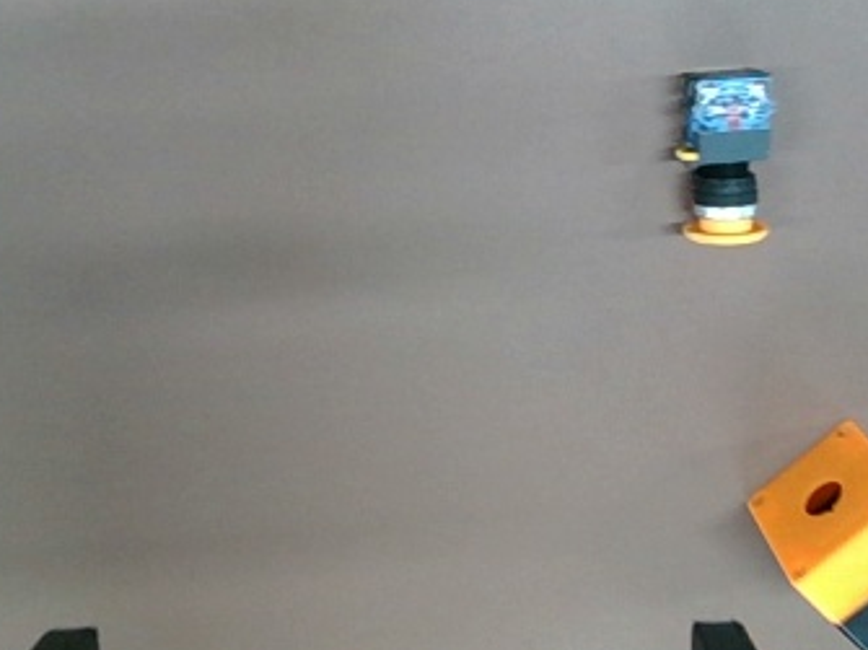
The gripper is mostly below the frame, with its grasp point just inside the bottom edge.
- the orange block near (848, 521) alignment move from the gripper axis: 0.195 m to the right, 0.091 m down.
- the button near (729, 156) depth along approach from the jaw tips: 0.296 m.
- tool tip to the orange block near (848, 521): 0.368 m.
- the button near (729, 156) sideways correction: 0.132 m to the right.
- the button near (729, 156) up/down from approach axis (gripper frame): 0.081 m up.
